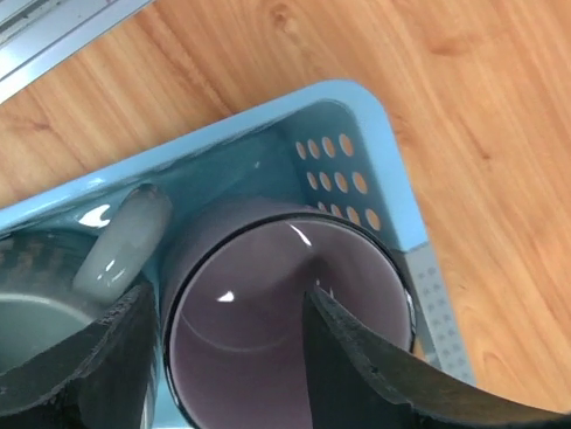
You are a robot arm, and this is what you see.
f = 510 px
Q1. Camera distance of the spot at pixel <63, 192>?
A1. 0.151 metres

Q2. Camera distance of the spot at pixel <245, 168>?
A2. 0.245 metres

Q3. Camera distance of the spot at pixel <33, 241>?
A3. 0.202 metres

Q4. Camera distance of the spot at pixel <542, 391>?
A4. 0.309 metres

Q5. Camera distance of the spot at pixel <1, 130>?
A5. 0.217 metres

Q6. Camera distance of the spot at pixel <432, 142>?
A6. 0.274 metres

